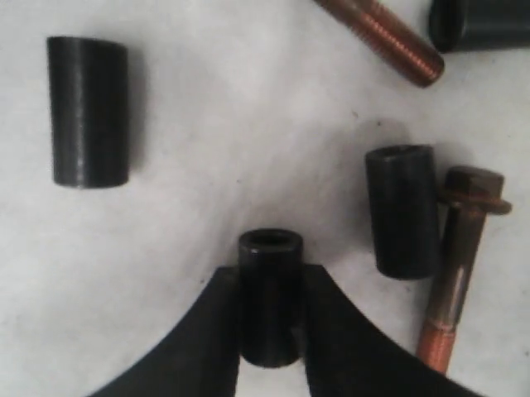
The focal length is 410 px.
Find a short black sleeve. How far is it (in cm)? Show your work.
Position in the image: (272, 308)
Edge pixels: (270, 228), (270, 367)
Size in pixels = 367 - 228 = 139 px
Physical size ≈ 3.7 cm
Depth = focal length · physical size / size in pixels = 410 · 3.7 / 139 = 10.9 cm
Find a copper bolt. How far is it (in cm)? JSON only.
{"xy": [460, 265], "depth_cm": 11.5}
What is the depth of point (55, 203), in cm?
11.6
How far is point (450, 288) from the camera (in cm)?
11.7
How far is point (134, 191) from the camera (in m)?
0.118
